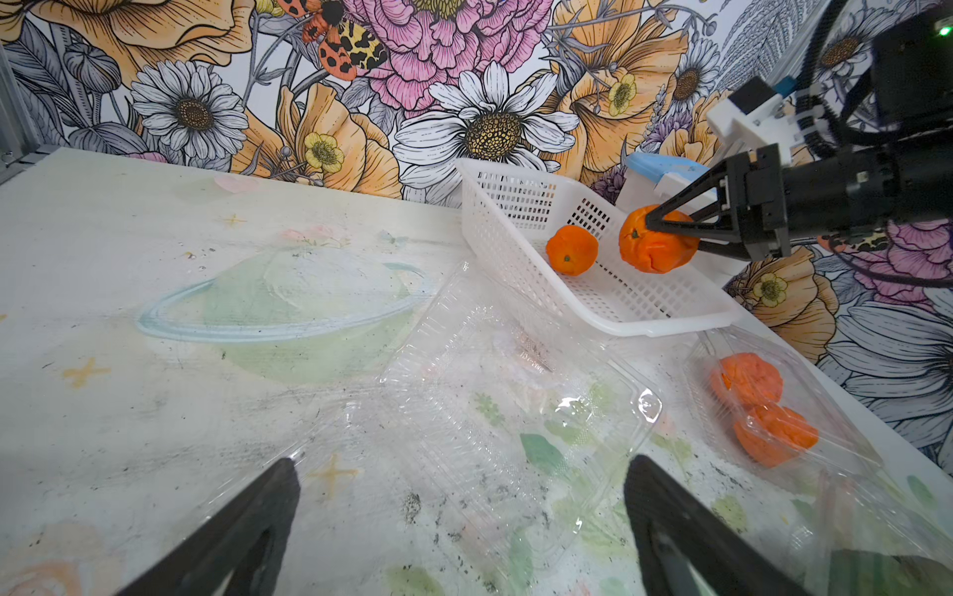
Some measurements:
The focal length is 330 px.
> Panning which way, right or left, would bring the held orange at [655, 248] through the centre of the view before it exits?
right
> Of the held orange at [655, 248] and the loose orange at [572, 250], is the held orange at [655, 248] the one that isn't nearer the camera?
no
